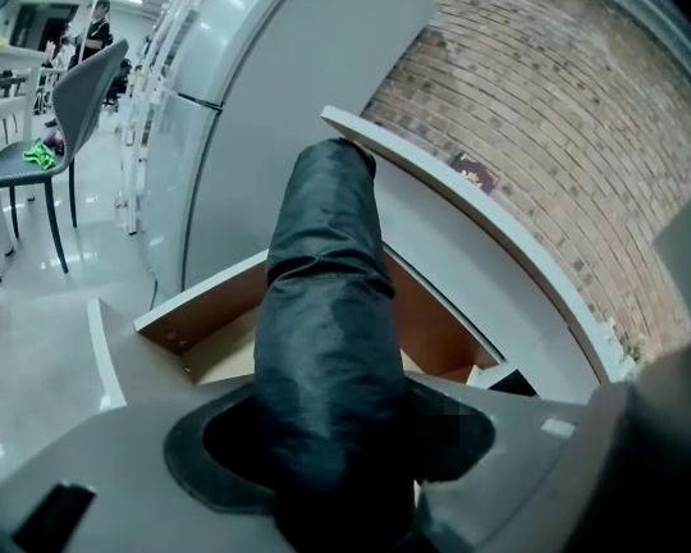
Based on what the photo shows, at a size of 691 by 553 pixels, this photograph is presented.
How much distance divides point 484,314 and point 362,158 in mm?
195

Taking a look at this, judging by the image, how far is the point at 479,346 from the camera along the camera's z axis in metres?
0.196

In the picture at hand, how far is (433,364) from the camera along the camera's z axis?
269 mm

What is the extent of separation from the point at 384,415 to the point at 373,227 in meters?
0.104

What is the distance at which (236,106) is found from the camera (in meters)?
0.310

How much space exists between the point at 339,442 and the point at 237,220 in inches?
26.68

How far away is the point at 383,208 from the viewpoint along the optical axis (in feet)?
0.699

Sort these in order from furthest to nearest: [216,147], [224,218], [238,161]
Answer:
[224,218]
[238,161]
[216,147]

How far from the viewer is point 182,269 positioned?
52.6cm

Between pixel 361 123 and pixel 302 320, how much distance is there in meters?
0.175

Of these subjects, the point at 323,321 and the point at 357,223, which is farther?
the point at 357,223

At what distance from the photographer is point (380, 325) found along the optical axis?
3.78 inches

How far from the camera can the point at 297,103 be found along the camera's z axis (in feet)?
1.358

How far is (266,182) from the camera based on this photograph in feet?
1.828

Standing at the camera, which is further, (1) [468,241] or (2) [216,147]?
(2) [216,147]

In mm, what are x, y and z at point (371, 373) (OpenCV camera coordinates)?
(12, 44, 82)

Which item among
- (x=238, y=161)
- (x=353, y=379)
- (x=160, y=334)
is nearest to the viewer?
(x=353, y=379)

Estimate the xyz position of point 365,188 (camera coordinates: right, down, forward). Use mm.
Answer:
(14, -61, 128)

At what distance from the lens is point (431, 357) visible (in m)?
0.265

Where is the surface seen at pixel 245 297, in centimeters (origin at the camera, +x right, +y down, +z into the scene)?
(-13.6, 2.9, 24.2)

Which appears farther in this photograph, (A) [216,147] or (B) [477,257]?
(A) [216,147]

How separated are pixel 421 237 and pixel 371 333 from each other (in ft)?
0.480

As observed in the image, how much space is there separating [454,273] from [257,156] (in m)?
0.561
